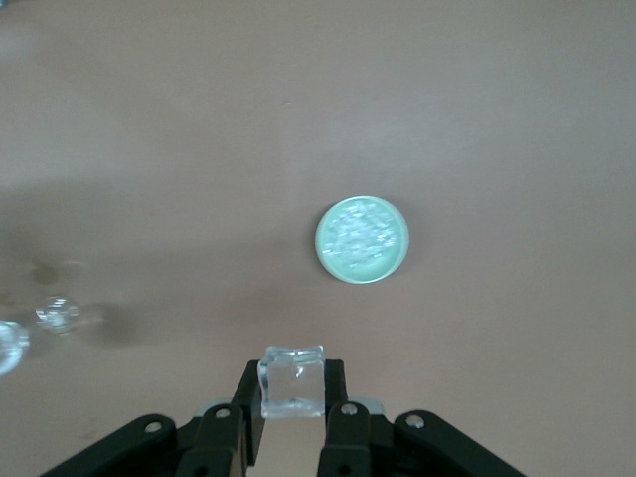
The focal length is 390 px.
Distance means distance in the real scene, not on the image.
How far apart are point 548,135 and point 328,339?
1.593 feet

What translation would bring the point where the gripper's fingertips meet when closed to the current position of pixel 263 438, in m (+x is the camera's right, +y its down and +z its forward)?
(-0.091, 0.297, 0.523)

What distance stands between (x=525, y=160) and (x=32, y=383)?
926 millimetres

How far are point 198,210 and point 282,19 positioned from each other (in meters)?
0.327

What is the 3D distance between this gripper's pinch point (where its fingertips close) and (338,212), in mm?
446

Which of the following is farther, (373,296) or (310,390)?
(373,296)

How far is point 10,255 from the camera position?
64.6 centimetres

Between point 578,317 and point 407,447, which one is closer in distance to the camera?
point 407,447

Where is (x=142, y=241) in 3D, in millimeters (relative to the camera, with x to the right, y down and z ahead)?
(-297, 3, 640)

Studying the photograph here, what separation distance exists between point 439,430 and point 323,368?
0.052 m

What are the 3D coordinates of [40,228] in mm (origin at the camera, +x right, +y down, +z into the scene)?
(-470, -20, 639)

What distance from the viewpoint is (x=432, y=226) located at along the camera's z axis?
0.628m

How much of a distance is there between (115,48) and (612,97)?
78.1 cm

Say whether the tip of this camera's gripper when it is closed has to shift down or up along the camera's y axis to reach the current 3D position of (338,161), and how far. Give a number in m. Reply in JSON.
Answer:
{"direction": "up", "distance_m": 0.186}

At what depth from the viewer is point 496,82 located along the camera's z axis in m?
0.595

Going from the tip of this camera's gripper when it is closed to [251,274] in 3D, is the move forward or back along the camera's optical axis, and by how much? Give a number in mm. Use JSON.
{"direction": "forward", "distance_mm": 480}

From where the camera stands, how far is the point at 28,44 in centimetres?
59.8

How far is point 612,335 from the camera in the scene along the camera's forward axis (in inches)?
25.53

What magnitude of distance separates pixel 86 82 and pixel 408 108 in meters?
0.512

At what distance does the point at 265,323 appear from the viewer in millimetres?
656

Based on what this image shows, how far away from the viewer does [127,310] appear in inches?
25.86

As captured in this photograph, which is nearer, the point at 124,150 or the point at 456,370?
the point at 124,150

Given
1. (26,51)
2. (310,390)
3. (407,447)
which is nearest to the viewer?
(407,447)

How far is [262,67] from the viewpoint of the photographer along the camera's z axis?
1.962ft

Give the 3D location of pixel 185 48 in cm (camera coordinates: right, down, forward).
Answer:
(-21.1, -30.0, 59.6)

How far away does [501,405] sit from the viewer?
67.0 cm

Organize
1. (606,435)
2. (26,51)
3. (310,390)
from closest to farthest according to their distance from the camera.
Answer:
(310,390) < (26,51) < (606,435)
